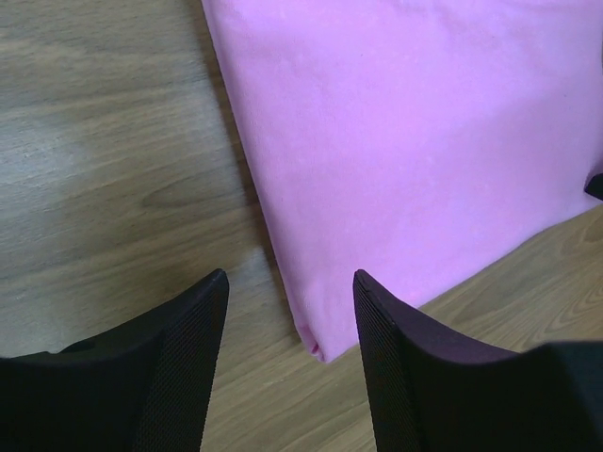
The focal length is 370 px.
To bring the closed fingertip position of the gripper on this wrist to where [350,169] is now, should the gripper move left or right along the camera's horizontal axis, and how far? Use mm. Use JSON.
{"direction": "right", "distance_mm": 29}

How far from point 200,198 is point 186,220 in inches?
0.46

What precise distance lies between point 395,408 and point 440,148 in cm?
15.0

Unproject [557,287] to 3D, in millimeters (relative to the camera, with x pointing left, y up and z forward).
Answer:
(-218, -49, 314)

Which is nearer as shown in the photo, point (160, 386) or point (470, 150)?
point (160, 386)

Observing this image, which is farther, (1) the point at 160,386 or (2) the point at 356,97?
(2) the point at 356,97

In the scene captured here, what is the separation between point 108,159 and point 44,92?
0.098 ft

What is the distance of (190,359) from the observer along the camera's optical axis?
0.325 ft

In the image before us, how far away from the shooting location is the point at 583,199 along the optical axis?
0.251 meters

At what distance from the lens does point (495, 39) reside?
19.4 centimetres

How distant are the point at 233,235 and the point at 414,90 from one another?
0.113 m

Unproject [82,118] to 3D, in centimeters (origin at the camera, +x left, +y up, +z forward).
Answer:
(8.3, 4.2, 13.6)

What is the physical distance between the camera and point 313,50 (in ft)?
0.507

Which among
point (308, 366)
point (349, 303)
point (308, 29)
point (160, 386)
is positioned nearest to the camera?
point (160, 386)

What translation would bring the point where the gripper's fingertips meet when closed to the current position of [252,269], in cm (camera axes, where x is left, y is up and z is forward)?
(1.9, -0.1, 3.2)

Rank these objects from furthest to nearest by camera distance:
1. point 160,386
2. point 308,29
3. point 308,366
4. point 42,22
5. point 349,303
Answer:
1. point 308,366
2. point 349,303
3. point 308,29
4. point 42,22
5. point 160,386

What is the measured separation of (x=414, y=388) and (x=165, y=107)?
0.137m

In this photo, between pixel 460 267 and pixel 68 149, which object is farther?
pixel 460 267

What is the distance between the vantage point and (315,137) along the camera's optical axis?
0.538 feet

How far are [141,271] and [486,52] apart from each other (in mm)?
204

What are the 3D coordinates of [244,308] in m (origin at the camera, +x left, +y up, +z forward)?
(0.030, -0.039, 0.184)

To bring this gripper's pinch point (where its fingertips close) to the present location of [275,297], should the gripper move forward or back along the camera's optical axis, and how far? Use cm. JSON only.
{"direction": "forward", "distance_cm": 4.2}

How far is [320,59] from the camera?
0.516 ft

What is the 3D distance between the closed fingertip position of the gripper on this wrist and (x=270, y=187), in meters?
0.040

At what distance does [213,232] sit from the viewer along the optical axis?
168 millimetres

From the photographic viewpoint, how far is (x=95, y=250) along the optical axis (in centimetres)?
14.8

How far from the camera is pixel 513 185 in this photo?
0.710 ft
